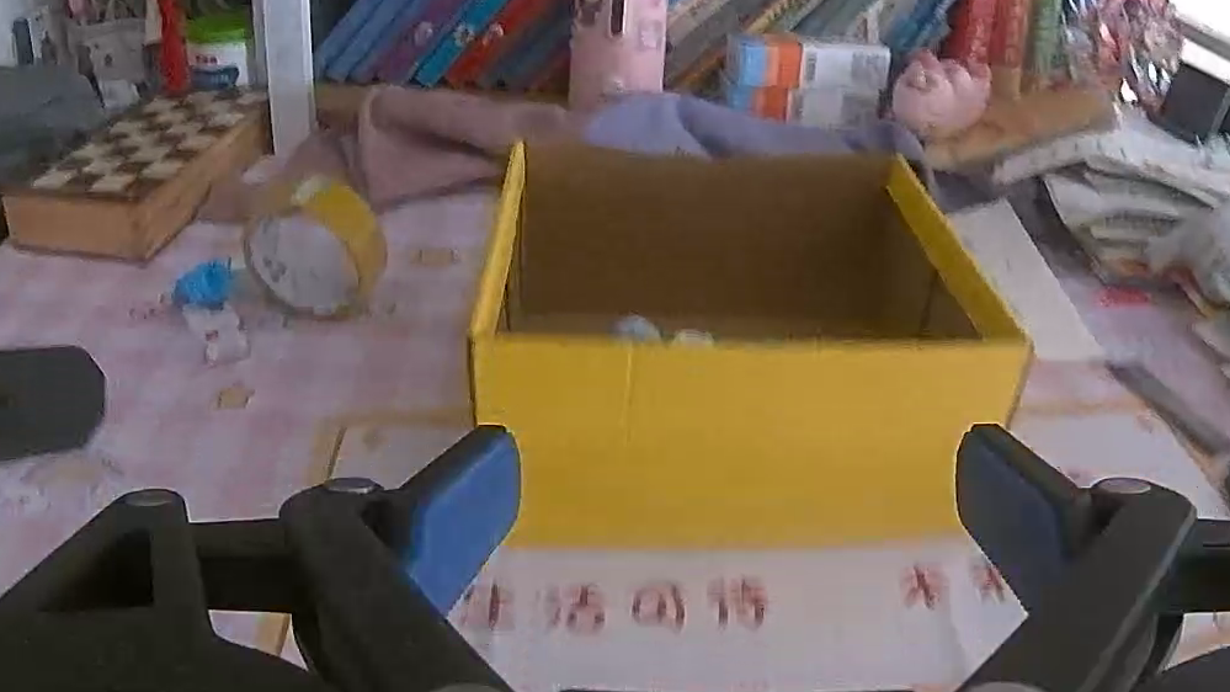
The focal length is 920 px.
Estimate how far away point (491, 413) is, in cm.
37.1
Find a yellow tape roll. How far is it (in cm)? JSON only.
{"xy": [317, 250], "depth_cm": 53.8}
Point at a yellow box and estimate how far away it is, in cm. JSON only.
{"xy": [686, 467], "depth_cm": 39.5}
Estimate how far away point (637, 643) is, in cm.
36.5
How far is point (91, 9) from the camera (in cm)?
86.2
